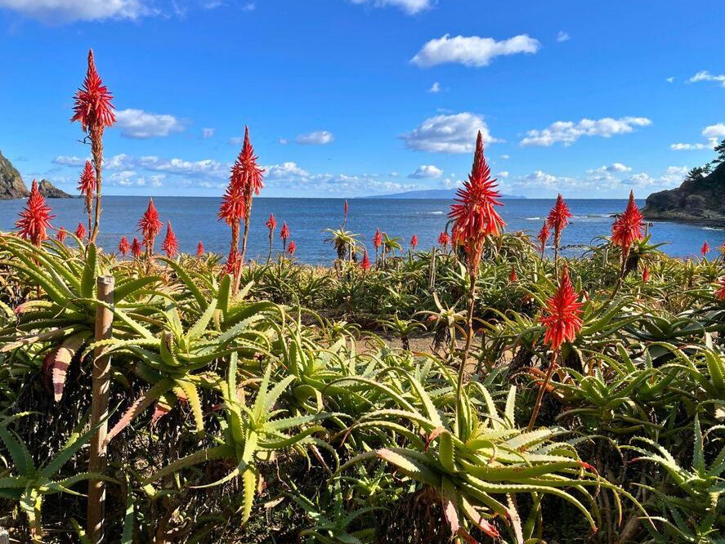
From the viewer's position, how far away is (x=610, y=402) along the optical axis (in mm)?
2279

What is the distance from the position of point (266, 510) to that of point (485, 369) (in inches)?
79.4

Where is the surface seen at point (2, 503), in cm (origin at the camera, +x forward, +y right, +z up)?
(173, -143, -92)

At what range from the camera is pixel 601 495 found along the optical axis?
2220 mm

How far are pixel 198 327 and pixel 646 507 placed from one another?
225cm

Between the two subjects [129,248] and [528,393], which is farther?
[129,248]

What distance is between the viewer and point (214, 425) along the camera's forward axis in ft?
6.32

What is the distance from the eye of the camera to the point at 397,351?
145 inches

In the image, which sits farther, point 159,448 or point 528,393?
point 528,393

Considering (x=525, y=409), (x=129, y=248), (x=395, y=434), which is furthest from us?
(x=129, y=248)

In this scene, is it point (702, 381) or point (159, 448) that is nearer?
point (159, 448)

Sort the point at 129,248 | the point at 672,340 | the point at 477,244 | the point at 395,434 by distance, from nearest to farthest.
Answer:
the point at 477,244
the point at 395,434
the point at 672,340
the point at 129,248

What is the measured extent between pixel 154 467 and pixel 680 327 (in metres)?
3.59

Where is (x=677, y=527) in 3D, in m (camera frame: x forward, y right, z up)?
(1.92, 1.34, -1.09)

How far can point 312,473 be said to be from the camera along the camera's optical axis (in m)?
2.10

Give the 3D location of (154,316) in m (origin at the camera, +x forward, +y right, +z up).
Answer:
(2.15, -1.02, -0.22)

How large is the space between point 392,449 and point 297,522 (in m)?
0.83

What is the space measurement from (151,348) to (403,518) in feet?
4.06

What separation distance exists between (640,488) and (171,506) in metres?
2.21

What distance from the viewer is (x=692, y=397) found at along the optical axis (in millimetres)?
2300

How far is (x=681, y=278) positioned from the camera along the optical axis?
785 centimetres

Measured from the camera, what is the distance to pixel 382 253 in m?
9.49

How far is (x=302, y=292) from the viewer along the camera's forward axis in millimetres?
7868
